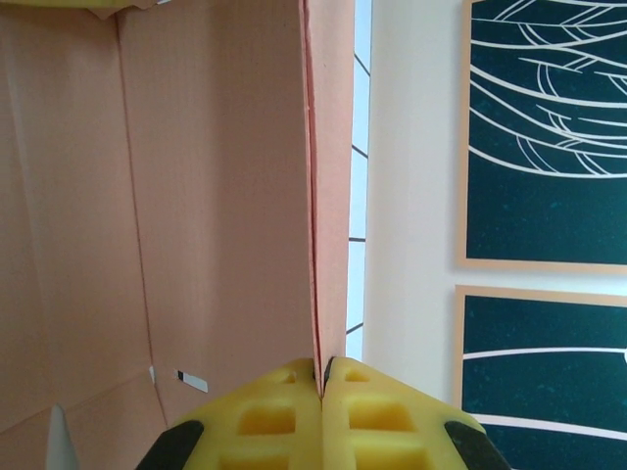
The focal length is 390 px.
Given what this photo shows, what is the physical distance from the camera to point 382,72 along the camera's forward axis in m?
0.49

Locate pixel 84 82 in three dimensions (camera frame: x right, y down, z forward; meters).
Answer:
(-0.101, -0.069, 0.169)

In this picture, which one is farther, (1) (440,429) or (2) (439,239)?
(2) (439,239)

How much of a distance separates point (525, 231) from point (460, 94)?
17.8 cm

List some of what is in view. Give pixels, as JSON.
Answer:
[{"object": "upright wall", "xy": [328, 176]}]

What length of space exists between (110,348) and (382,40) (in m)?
0.47

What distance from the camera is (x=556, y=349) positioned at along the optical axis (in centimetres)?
41.4

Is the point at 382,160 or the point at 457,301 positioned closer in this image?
the point at 457,301

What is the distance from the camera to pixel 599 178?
0.40 metres

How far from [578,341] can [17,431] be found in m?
0.47

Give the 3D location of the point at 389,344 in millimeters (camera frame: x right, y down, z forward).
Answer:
(96, 132, 484)

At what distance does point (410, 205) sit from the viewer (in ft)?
1.57

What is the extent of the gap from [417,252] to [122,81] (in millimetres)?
377

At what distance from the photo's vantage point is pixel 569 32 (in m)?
0.42

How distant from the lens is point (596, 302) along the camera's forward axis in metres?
0.40

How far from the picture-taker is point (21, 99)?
156 mm

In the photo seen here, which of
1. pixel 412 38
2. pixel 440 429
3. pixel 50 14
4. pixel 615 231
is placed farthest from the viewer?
pixel 412 38

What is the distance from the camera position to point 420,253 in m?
0.47
